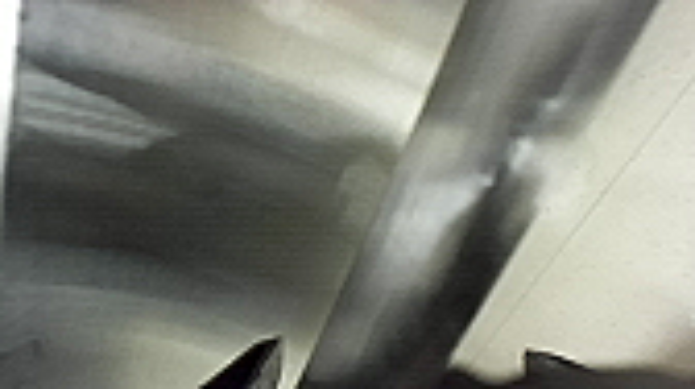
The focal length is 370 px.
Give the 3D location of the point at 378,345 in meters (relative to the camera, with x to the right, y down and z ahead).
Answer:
(0.013, 0.060, 0.147)

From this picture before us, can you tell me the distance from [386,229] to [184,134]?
0.383ft

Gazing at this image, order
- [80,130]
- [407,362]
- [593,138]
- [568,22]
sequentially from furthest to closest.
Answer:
[593,138], [80,130], [407,362], [568,22]

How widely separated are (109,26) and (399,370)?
19.2 cm

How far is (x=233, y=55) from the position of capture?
0.584 feet

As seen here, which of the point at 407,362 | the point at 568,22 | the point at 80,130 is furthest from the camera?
the point at 80,130

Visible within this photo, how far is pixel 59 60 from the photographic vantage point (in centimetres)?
16.7

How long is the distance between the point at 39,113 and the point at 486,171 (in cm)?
19.9

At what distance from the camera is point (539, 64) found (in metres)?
0.115

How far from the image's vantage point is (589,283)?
812 millimetres

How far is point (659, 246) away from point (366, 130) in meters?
0.852

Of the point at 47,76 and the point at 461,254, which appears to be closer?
the point at 461,254

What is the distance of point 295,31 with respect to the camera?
174mm

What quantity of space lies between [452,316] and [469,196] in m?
0.050

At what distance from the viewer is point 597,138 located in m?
0.710

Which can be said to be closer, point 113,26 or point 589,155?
point 113,26

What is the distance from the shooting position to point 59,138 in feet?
0.594

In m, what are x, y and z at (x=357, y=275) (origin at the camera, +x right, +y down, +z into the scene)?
(0.004, 0.032, 0.147)

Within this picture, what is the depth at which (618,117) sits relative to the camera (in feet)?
2.289

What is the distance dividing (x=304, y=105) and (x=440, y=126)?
8.5 centimetres

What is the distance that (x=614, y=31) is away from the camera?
0.117 m

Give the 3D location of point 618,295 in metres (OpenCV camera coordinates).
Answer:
(0.593, 0.223, 0.817)

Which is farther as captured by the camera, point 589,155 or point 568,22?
point 589,155
